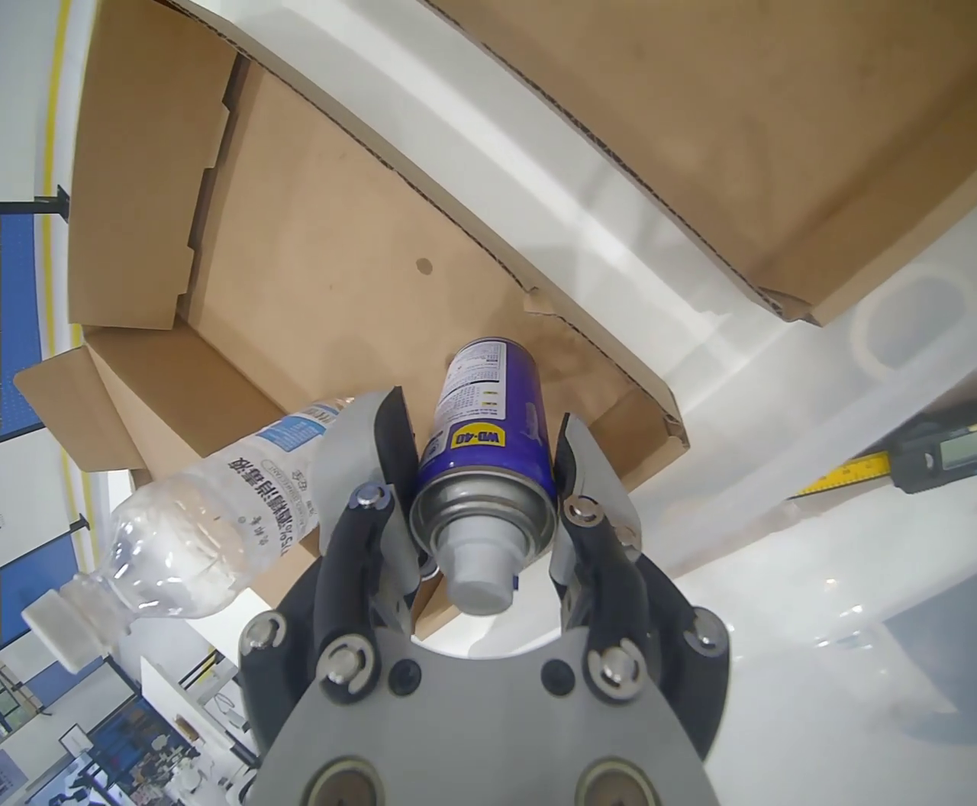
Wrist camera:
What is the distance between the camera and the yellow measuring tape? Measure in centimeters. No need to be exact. 16 cm.
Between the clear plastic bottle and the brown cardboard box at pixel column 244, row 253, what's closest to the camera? The clear plastic bottle.
